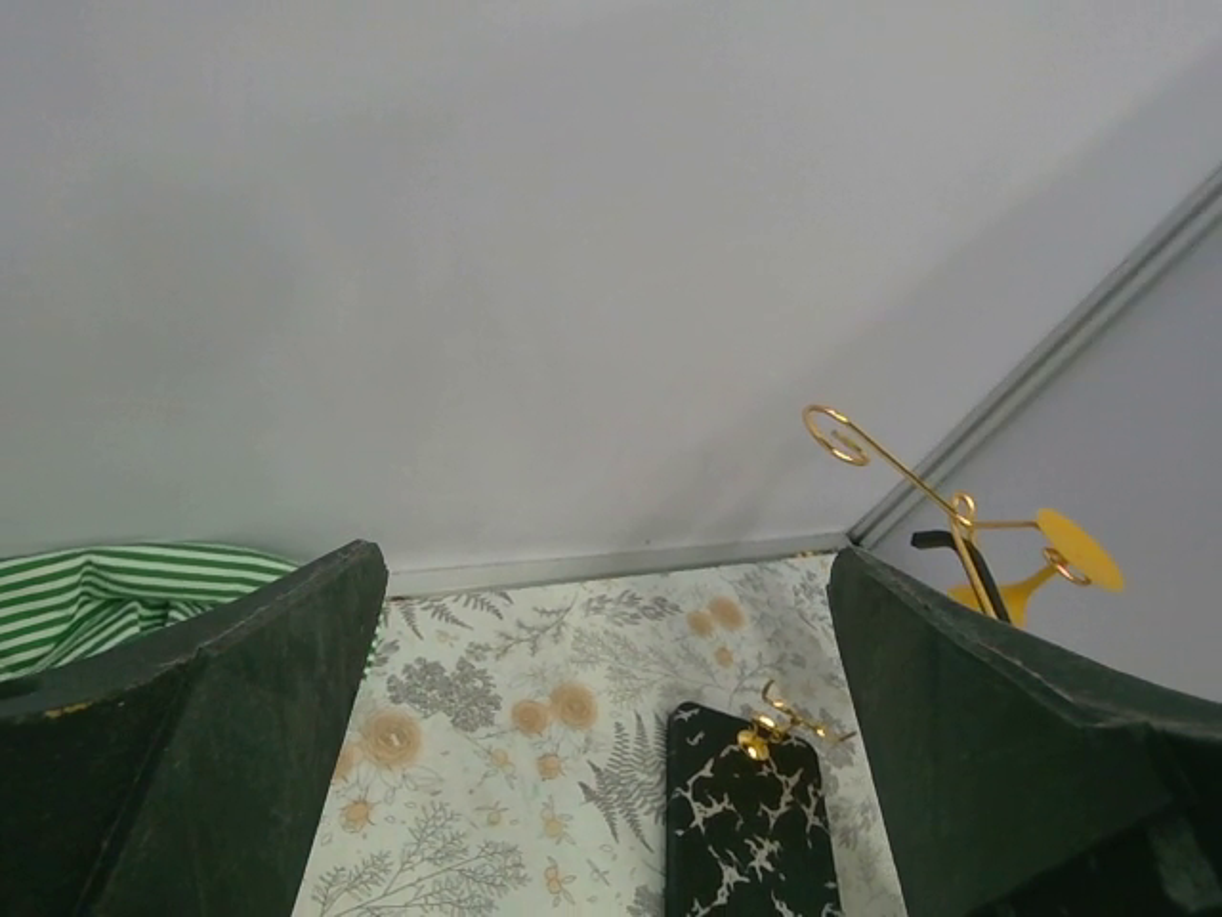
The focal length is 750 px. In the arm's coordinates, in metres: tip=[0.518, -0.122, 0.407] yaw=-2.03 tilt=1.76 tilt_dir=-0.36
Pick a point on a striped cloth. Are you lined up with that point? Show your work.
Striped cloth: at (69, 602)
Spot straight below the gripper: below the picture
Gap right in the picture ≈ -0.187 m
Gap up in the picture ≈ 0.191 m
Picture right, in the arm's axes = (cos(yaw), sin(yaw)) = (cos(-2.03), sin(-2.03)) = (-0.443, -0.896)
Picture up, in the arm's axes = (-sin(yaw), cos(yaw)) = (0.896, -0.443)
Move = gap right × picture right + gap up × picture up = -0.187 × (-0.443, -0.896) + 0.191 × (0.896, -0.443) = (0.254, 0.083) m
Goal = tip + move = (0.518, -0.122) + (0.254, 0.083) = (0.772, -0.039) m
Length of the move = √(0.254² + 0.083²) = 0.267 m
Lined up (within 0.02 m)? 0.267 ≥ 0.02, so no
